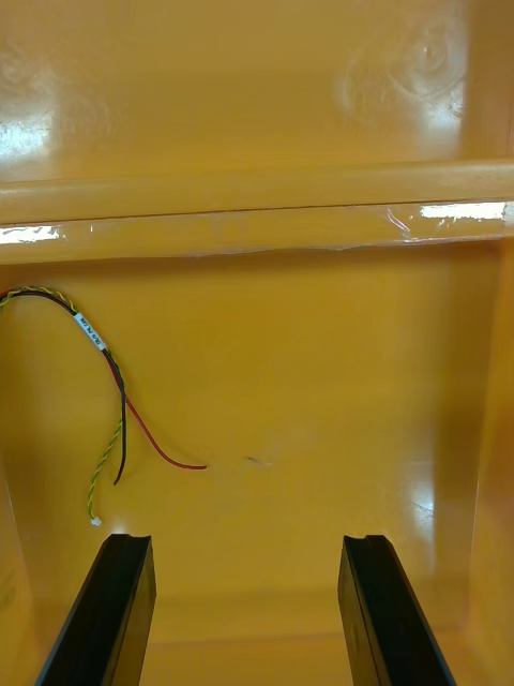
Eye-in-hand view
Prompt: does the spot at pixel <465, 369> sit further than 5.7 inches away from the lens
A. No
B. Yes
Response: B. Yes

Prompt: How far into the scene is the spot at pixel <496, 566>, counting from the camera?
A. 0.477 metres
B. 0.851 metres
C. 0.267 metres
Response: C. 0.267 metres

